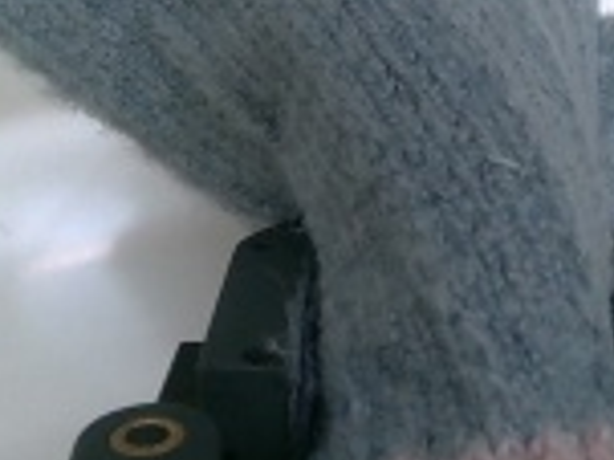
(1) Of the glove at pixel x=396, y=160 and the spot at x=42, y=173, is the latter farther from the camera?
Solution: Yes
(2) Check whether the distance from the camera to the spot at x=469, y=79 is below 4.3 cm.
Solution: No
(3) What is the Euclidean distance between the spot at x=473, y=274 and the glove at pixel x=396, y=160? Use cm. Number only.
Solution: 1.4
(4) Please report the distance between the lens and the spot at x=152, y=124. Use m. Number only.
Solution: 0.103
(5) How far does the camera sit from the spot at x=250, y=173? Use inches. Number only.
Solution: 4.0
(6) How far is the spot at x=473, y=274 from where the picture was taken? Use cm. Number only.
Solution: 8.1
